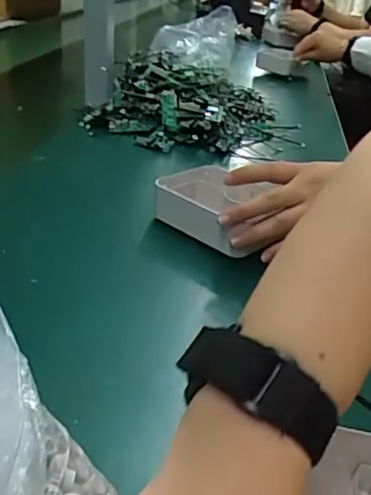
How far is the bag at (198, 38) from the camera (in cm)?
117.9
